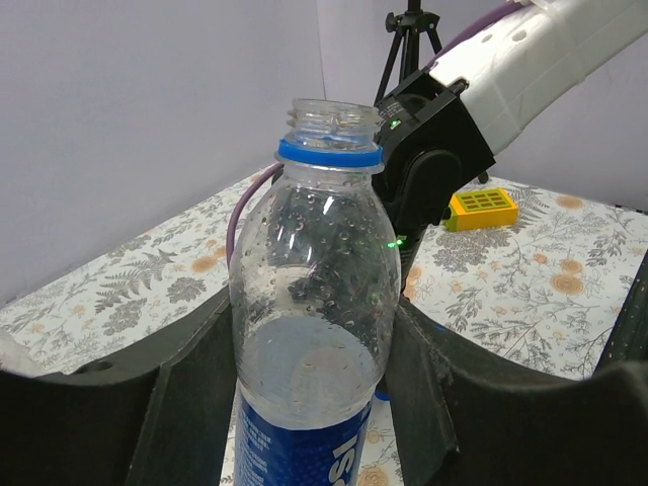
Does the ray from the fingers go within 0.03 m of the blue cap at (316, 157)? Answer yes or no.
No
